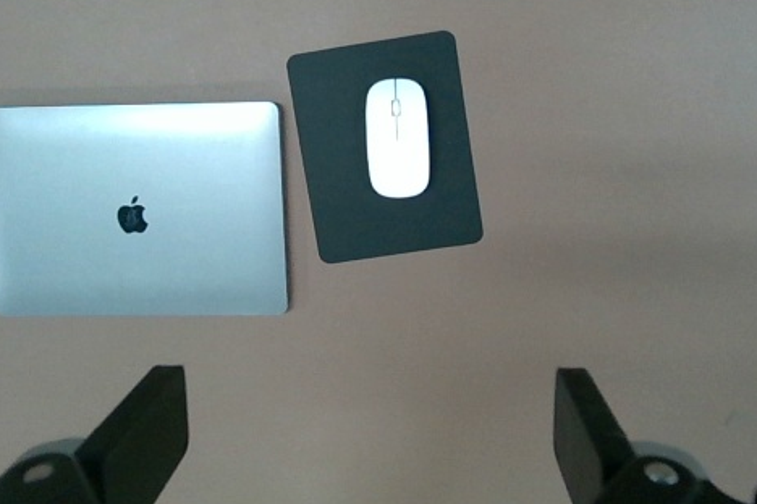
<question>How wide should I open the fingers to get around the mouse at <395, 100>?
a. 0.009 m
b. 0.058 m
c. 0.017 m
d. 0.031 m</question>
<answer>b</answer>
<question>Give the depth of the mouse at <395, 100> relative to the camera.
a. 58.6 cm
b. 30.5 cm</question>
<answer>a</answer>
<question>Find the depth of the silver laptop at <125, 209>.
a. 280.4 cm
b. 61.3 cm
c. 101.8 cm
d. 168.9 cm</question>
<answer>b</answer>
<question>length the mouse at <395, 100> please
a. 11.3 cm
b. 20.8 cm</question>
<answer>a</answer>
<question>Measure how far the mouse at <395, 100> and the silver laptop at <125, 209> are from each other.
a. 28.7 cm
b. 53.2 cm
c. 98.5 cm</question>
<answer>a</answer>
